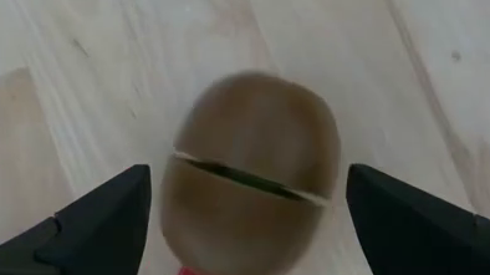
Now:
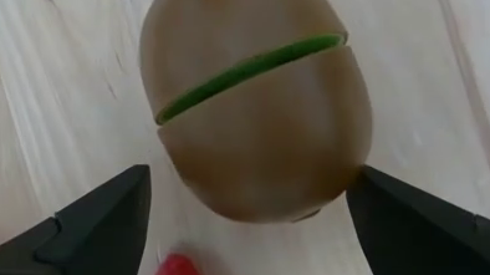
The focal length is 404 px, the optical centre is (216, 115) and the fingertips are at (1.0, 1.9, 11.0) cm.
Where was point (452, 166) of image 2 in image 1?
[419, 157]
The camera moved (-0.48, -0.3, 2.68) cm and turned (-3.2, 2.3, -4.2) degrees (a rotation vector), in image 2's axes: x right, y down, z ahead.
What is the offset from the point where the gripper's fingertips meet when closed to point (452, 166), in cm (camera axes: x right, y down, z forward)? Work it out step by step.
Match in image 1: (419, 157)
Lens distortion: small
Without the rotation = (419, 157) rotated by (3.2, -2.3, 4.2) degrees = (395, 148)
Shift in x = 395 − 452 = -57 px
Pixels from centre = 395 − 216 = 179 px
Depth = (focal length × move right − pixels from centre × move ahead) / shift = (404 × (-0.48) − 179 × 2.68) / (-57) = (-193.92 − 479.72) / (-57) = -673.64 / (-57) = 11.8 cm
Right of the camera = (x − centre x) × depth / focal length = (452 − 216) × 11.8 / 404 = 6.9 cm
Down from the camera = (y − centre y) × depth / focal length = (166 − 115) × 11.8 / 404 = 1.5 cm
From the fingertips = (right, down, depth) − fingertips = (6.9, 1.5, 11.8) − (1.0, 1.9, 11.0) = (5.9, -0.4, 0.8) cm
Between the fingers? no
